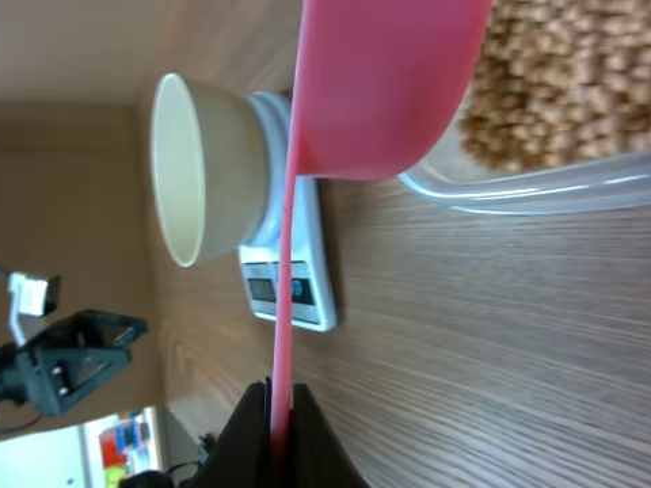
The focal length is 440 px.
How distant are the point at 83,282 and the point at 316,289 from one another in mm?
876

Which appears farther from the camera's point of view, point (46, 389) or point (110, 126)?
point (110, 126)

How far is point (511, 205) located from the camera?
14.7 cm

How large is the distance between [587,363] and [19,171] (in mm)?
1141

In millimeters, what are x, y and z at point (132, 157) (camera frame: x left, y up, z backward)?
(494, 220, -1075)

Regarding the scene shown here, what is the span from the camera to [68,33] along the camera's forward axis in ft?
2.348

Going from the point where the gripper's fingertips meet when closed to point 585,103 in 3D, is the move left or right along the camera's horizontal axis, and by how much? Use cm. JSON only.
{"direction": "right", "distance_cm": 9.7}

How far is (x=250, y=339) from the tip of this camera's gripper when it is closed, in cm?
46.5

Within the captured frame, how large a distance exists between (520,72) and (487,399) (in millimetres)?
170

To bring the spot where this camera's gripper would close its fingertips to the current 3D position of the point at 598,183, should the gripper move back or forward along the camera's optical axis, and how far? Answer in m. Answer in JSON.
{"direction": "forward", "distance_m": 0.028}

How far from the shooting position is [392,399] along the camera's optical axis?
12.68 inches

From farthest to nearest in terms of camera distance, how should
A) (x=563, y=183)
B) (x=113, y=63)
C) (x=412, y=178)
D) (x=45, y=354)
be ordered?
(x=113, y=63)
(x=45, y=354)
(x=412, y=178)
(x=563, y=183)

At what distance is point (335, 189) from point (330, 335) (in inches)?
5.01

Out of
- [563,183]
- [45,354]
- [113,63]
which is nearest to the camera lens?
[563,183]

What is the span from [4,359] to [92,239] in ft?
2.227

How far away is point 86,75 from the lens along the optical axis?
87.8 centimetres

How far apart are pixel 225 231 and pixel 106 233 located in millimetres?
838

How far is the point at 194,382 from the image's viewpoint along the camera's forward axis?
0.821 m

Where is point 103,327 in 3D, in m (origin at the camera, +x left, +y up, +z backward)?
(0.257, -0.097, -0.484)

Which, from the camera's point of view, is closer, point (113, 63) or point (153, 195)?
point (113, 63)

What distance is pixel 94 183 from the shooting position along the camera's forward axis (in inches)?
40.61

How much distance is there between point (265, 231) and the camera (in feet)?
1.242

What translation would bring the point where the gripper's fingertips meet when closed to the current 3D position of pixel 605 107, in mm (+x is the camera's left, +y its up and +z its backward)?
(-99, 79, -56)

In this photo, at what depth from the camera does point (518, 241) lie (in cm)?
22.6

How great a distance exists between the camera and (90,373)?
0.404 metres

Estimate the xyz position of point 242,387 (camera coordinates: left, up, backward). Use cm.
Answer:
(11.5, -19.6, -59.3)
